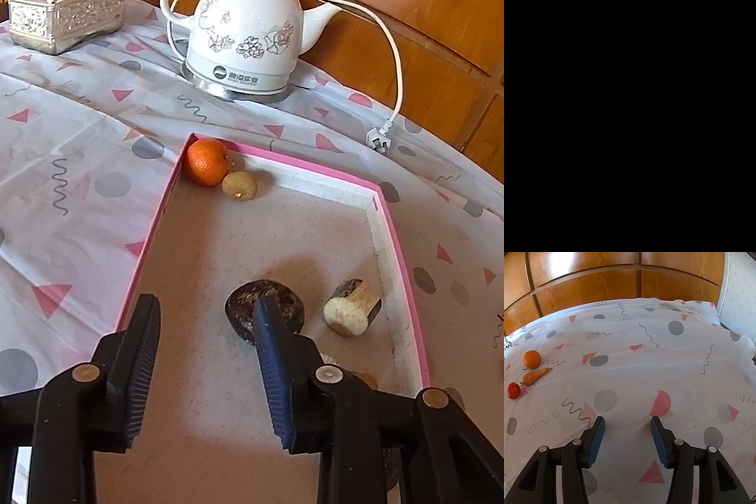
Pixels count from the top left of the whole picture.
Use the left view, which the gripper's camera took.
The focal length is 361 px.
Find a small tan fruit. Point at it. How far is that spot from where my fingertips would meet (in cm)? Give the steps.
Where the fingertips would meet: at (204, 302), depth: about 13.1 cm
Small tan fruit: at (237, 187), depth: about 28.0 cm
Ahead = object depth - fingertip depth = 28.0 - 13.1 = 14.9 cm
Right of the fingertips: about 2.6 cm
Down from the fingertips: about -5.1 cm
Total distance = sqrt(ahead^2 + right^2 + down^2) = sqrt(14.9^2 + 2.6^2 + (-5.1)^2) = 16.0 cm
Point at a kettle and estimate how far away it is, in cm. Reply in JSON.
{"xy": [243, 35], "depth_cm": 38.2}
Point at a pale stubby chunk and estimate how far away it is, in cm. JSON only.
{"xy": [351, 309], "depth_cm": 20.5}
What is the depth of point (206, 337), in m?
0.203
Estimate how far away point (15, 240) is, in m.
0.223
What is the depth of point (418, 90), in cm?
44.9
